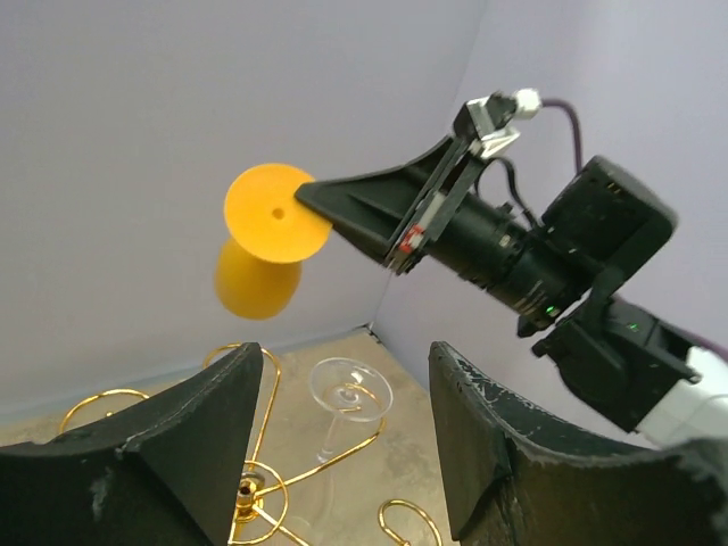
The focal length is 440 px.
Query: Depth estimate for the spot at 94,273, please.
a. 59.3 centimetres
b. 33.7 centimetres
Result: a
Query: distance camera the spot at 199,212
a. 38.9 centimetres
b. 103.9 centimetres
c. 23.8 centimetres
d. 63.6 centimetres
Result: d
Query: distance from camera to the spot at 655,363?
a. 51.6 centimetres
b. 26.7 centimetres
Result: b
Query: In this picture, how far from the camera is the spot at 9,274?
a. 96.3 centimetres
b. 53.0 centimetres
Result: b
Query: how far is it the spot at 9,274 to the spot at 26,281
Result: 2.0 centimetres
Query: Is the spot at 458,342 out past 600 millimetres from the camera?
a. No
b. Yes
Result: b
